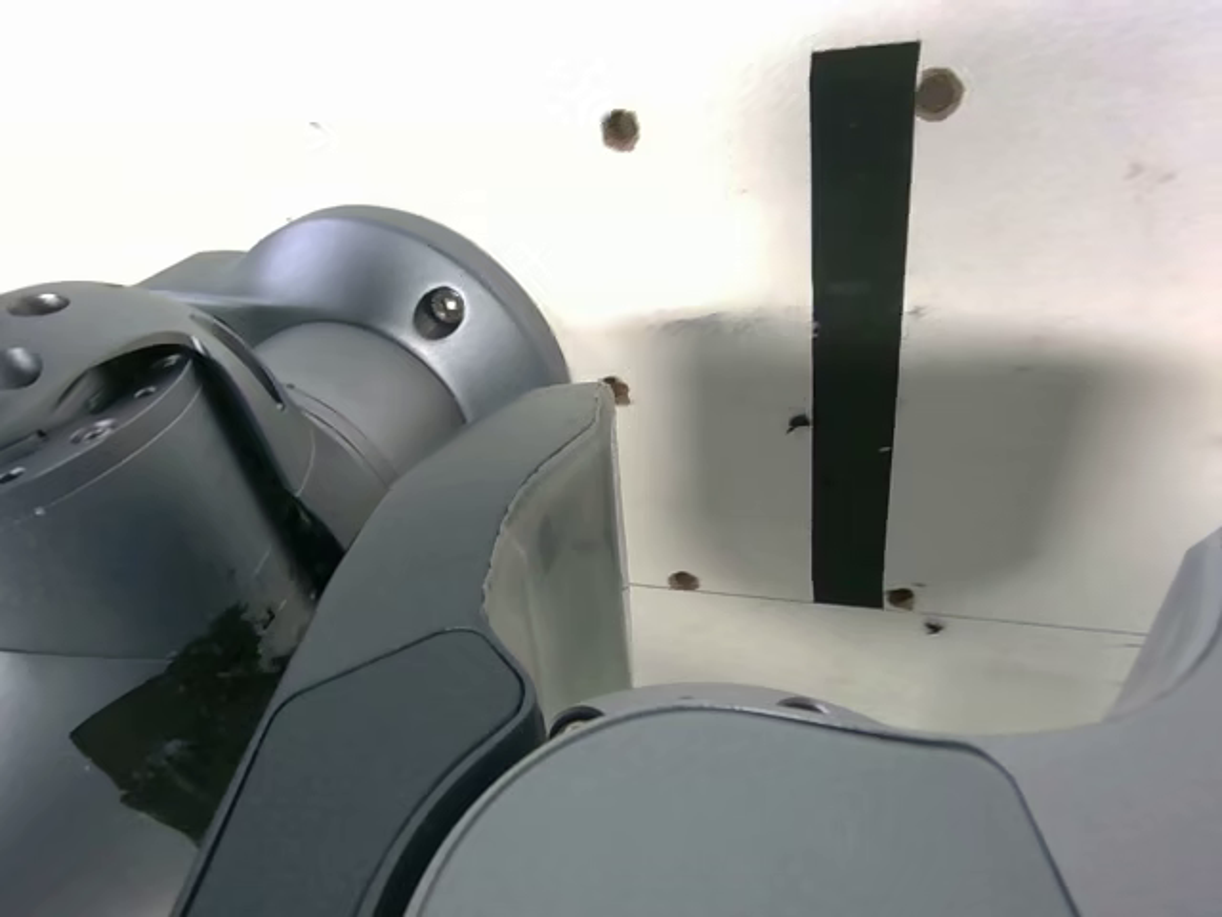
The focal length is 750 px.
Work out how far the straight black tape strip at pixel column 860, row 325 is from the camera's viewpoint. Roughly 17.4 centimetres.
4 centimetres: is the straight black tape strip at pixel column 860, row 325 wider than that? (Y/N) N.
